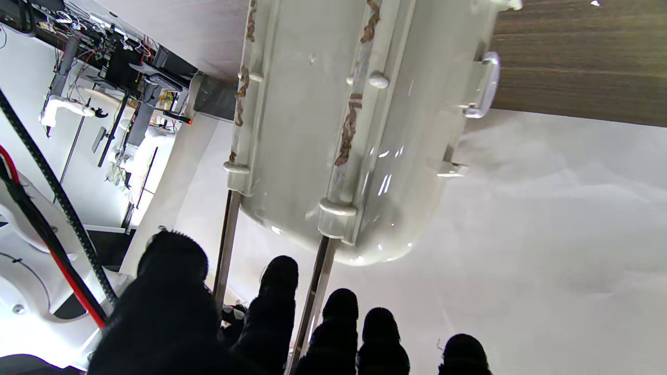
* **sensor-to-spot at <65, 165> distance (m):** 3.44
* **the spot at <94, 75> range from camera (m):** 3.06
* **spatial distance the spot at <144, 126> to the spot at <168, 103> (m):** 0.45
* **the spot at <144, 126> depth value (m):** 2.35
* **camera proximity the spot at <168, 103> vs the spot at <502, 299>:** spot at <502, 299>
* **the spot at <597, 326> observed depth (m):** 0.33
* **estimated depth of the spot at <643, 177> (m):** 0.34
